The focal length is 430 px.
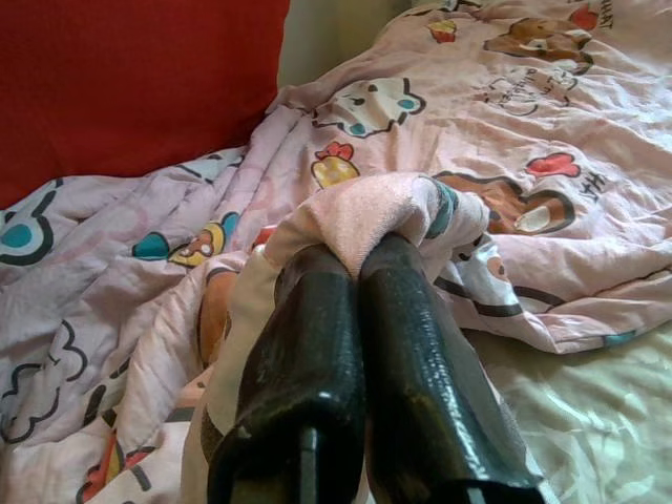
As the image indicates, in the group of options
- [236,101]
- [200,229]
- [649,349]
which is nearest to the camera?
[649,349]

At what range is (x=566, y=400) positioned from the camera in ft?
1.199

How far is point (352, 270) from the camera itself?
0.250 ft

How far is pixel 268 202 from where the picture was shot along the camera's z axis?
0.548 metres

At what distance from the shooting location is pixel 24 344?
0.395 meters

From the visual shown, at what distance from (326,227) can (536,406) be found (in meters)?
0.363

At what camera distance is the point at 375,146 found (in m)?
0.648

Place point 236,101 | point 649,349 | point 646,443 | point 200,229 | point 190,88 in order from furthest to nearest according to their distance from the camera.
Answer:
1. point 236,101
2. point 190,88
3. point 200,229
4. point 649,349
5. point 646,443

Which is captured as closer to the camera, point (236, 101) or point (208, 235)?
point (208, 235)

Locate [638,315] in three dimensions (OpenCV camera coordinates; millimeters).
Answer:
(293, 65, 397)

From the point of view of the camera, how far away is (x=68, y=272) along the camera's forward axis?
1.393 feet

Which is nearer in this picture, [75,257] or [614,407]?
[614,407]

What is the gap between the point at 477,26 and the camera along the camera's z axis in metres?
0.911

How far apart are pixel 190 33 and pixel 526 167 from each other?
471mm

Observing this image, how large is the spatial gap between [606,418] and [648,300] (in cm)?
12.7

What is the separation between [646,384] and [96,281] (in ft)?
1.725

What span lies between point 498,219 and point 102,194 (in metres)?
0.477

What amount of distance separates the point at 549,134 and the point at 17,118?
0.661 metres

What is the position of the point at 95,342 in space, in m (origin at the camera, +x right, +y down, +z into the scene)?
(-0.231, 0.093, 0.408)

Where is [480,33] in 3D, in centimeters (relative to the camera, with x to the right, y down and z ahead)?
(31.5, -45.6, 89.0)

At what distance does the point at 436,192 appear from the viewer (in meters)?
0.112

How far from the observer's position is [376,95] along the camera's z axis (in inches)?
29.19
